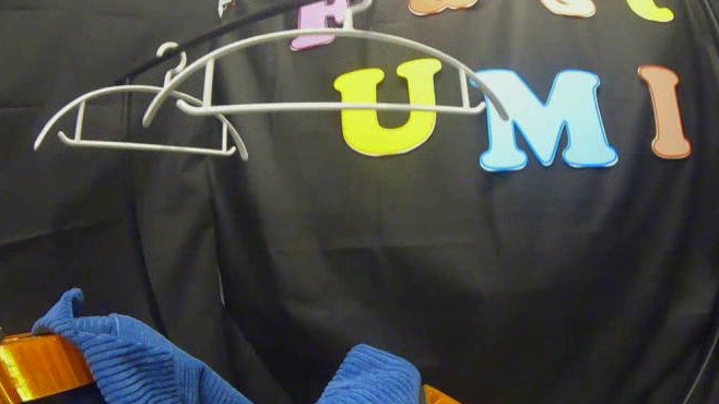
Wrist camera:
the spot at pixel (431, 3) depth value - 896 mm
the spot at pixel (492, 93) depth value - 373 mm
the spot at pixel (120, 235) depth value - 826 mm
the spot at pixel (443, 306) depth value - 779 mm
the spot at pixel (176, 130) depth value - 995 mm
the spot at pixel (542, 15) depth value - 762 mm
